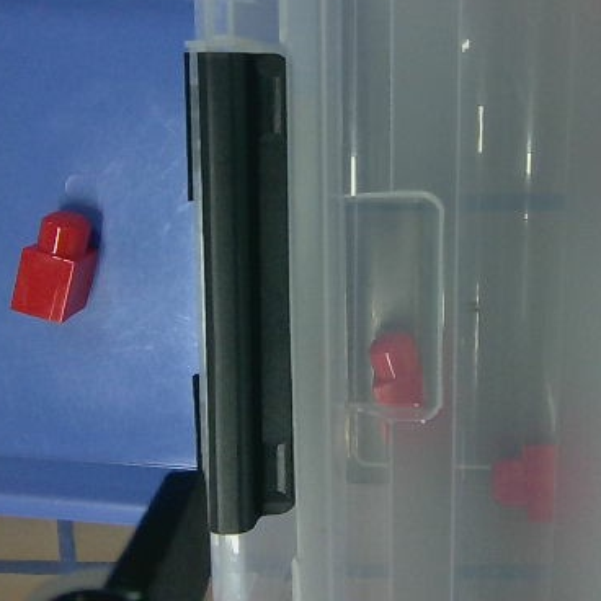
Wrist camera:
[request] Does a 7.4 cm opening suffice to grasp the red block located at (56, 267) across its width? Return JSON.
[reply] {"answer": true}
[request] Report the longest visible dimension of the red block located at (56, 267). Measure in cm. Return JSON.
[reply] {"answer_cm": 6.1}
